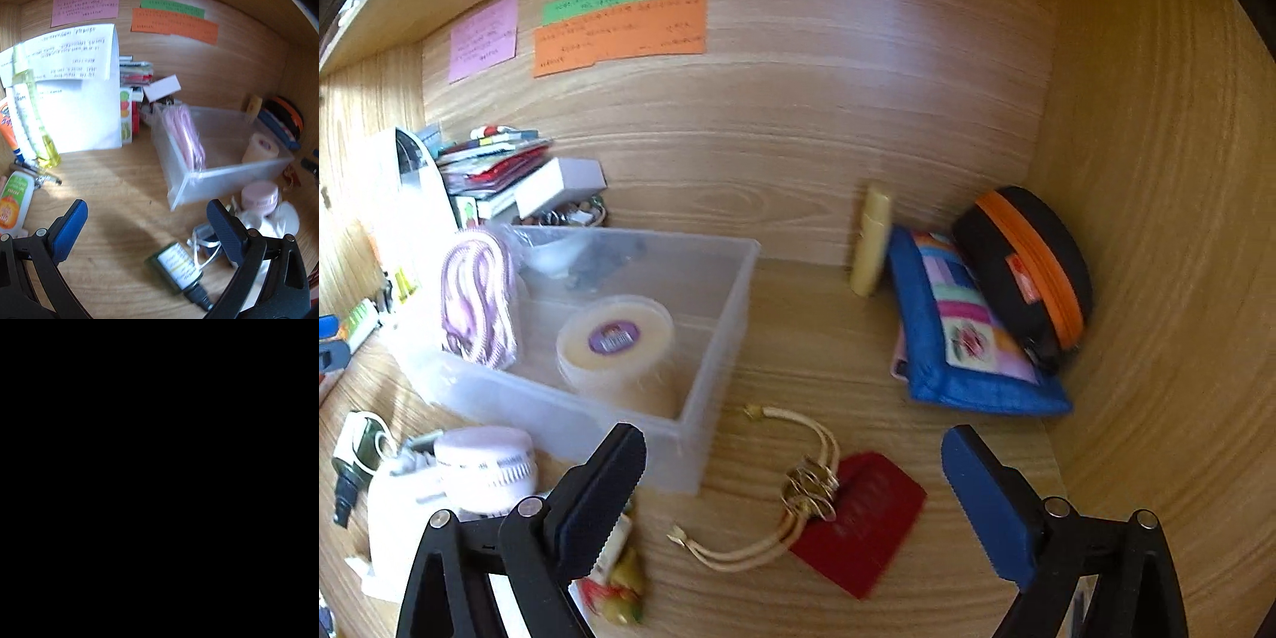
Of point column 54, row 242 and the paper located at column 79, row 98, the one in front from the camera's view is point column 54, row 242.
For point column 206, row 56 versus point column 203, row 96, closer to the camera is point column 206, row 56.
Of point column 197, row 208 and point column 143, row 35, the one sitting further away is point column 143, row 35.
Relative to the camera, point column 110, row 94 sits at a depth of 0.206 m.
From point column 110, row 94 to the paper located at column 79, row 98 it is 0.051 m.
